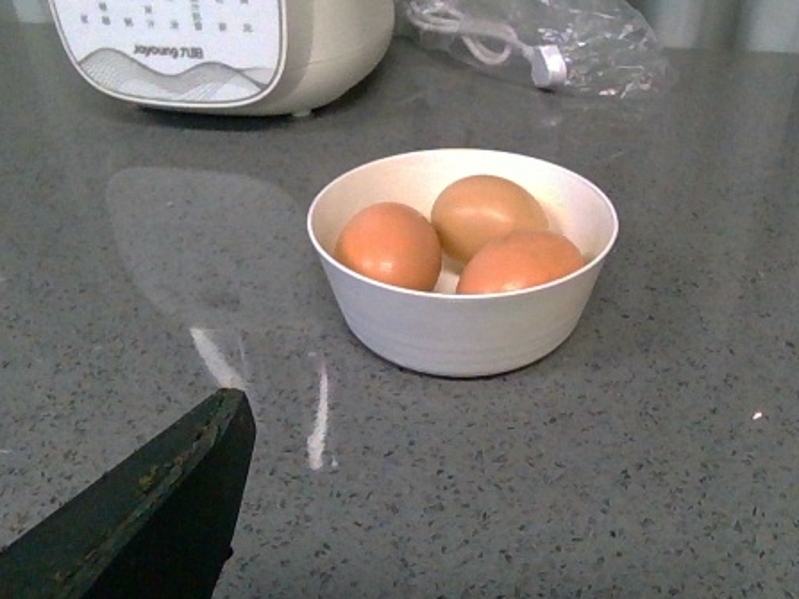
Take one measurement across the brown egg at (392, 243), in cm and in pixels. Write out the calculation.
True size ≈ 3.9 cm
Edge pixels: (345, 227), (440, 259)
Size in the image = √((440 - 345)² + (259 - 227)²) = 100 px
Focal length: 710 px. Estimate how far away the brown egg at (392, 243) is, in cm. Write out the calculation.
Depth = focal length × true size / size in the image = 710 × 3.9 / 100 = 27.7 cm
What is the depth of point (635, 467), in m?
0.229
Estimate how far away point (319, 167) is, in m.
0.430
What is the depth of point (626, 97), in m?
0.549
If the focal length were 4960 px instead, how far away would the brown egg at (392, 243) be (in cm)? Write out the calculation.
Depth = focal length × true size / size in the image = 4960 × 3.9 / 100 = 193.4 cm
